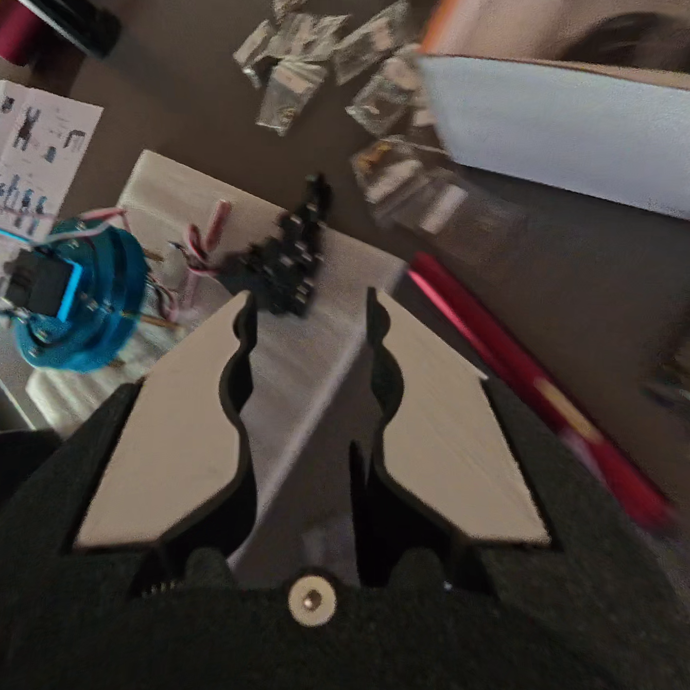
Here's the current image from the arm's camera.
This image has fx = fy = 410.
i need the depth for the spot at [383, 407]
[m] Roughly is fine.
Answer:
That's 0.11 m.
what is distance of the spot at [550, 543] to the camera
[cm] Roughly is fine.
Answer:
It's 6 cm away.
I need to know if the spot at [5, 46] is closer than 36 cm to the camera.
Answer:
nope
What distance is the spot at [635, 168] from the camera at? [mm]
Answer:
185 mm or so.
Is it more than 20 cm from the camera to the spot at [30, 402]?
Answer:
yep
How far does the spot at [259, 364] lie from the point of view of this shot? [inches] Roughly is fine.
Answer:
I'd say 11 in.
